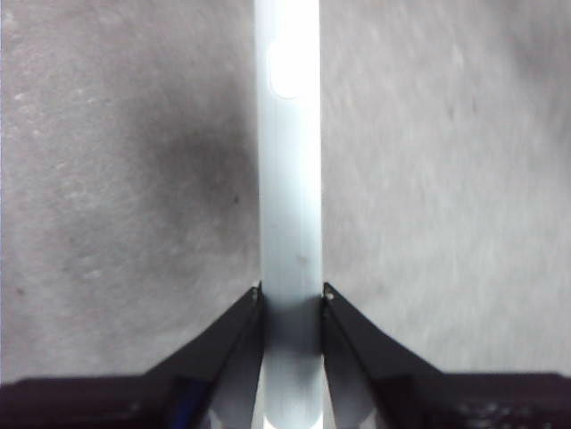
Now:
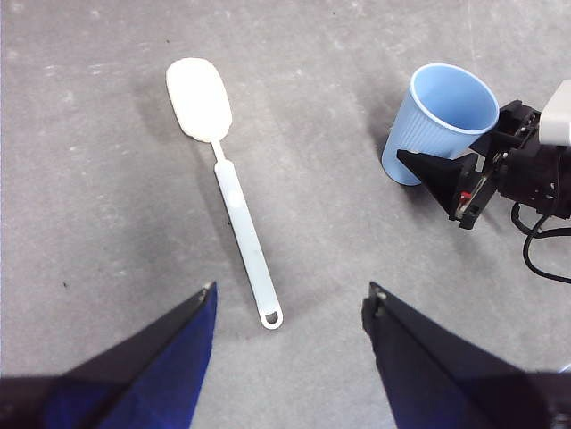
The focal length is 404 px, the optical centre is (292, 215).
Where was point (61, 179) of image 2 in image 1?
[7, 140]
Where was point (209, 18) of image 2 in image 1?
out of view
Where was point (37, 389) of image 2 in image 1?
on the gripper
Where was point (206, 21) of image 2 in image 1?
out of view
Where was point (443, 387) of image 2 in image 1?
on the gripper
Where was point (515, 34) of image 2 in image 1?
out of view
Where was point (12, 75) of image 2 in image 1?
out of view
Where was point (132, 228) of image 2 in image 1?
[107, 209]
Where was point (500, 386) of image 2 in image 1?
on the gripper
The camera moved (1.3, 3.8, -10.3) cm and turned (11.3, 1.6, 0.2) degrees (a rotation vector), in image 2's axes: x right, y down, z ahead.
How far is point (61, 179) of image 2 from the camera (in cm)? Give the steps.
In image 1: (7, 140)
Lens distortion: small
With the camera's turn undone = (7, 140) rotated by (-11.3, -1.6, -0.2) degrees = (-5, 221)
Parallax in x = -5 - 61 = -66 px
Pixels from centre = -5 - 292 = -297 px
Depth = (focal length × move right - pixels from centre × move ahead) / parallax = (404 × 1.3 - (-297) × (-10.3)) / (-66) = (525.2 - 3059.1) / (-66) = -2533.9 / (-66) = 38.4 cm
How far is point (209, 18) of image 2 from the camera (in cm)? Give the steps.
In image 1: out of view, so can't triangulate
Depth by eye ≈ 50.8 cm
